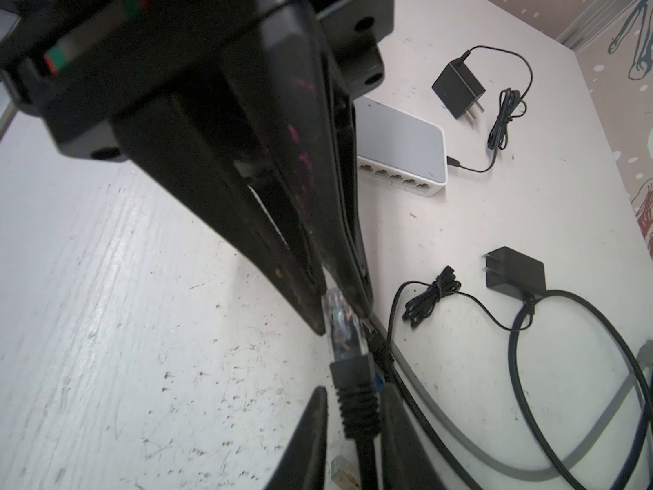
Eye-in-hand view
The side offset from the fingertips to the black cube-shaped wall adapter seen at <516, 272> works out to 0.15m right.
The z-distance from the camera to the black cube-shaped wall adapter seen at <516, 272> is 0.26m.
